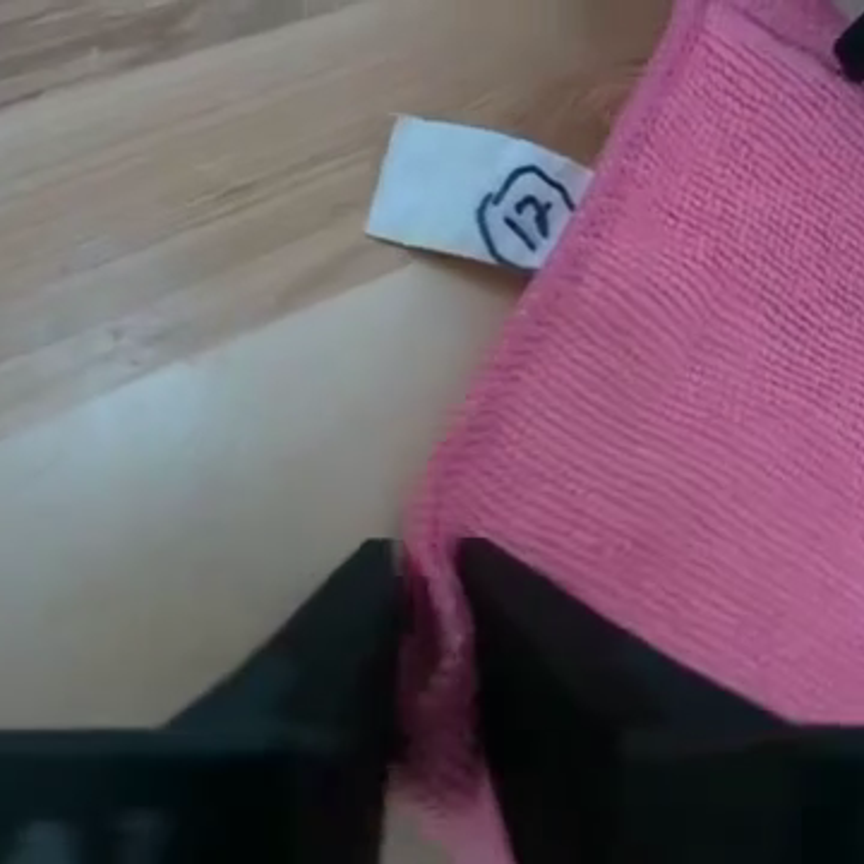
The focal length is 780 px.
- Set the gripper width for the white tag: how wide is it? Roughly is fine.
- 0.03 m
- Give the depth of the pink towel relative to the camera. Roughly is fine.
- 0.11 m
